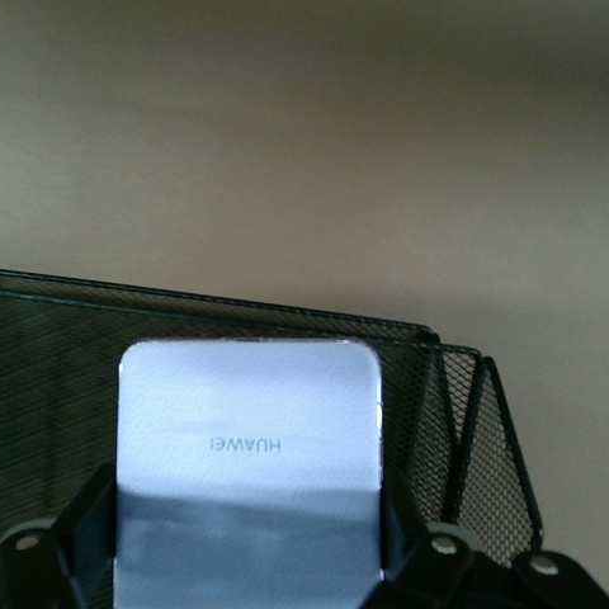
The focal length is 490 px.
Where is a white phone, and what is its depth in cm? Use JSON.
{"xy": [249, 466], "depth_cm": 14.0}
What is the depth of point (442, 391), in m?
0.254
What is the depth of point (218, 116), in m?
0.254
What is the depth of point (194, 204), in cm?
25.7
